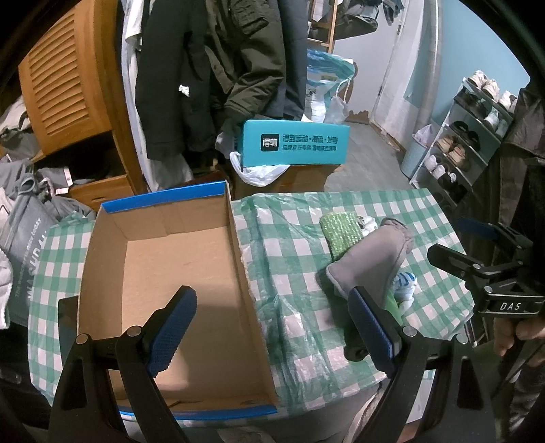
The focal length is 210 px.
**Question:** What is the depth value of pixel [295, 208]?
**Answer:** 16.9 inches

**Question:** How far does the camera sit from pixel [176, 265]?
**Answer:** 13.3 inches

**Question:** I'd like the distance from the camera to pixel [211, 220].
**Answer:** 14.5 inches

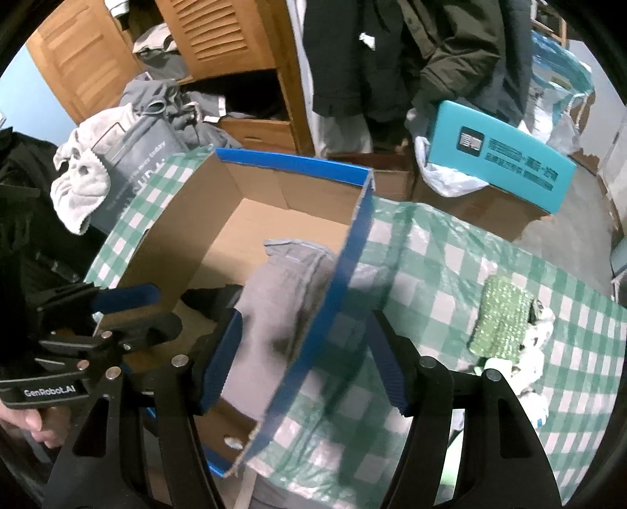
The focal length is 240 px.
**Question:** What is the depth value of pixel [214, 309]?
**Answer:** 10.9 inches

**Question:** How far does the camera sit from pixel [117, 129]?
**Answer:** 19.1 inches

**Question:** I'd like the distance from the camera to pixel [361, 428].
**Answer:** 8.1 inches

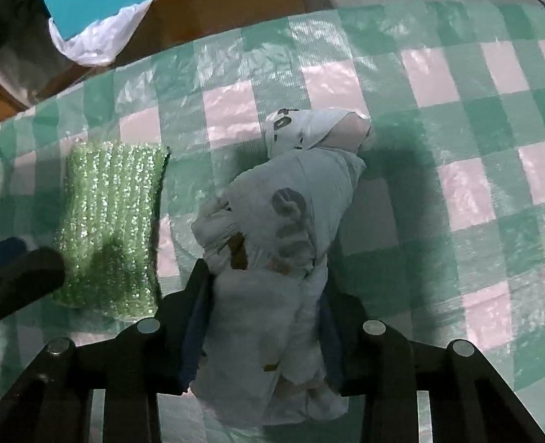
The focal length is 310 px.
**Question:** What is the depth value of pixel [90, 142]?
**Answer:** 6.6 inches

**Question:** How far does the camera sit from pixel [397, 223]?
**Answer:** 5.8 inches

**Question:** I'd like the distance from the camera to pixel [29, 284].
**Answer:** 3.6 inches

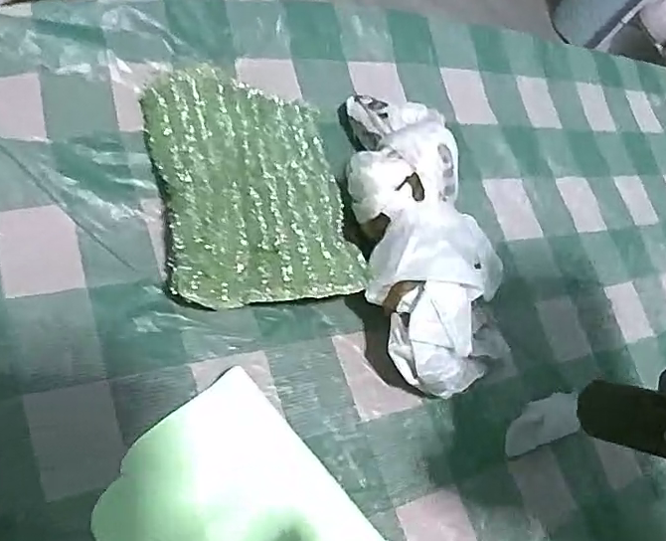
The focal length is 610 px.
**Question:** What is the depth value of pixel [38, 243]?
**Answer:** 7.8 inches

**Question:** How far does the camera sit from pixel [596, 408]?
**Answer:** 7.0 inches

**Question:** I'd like the distance from the camera to pixel [66, 219].
**Answer:** 8.2 inches

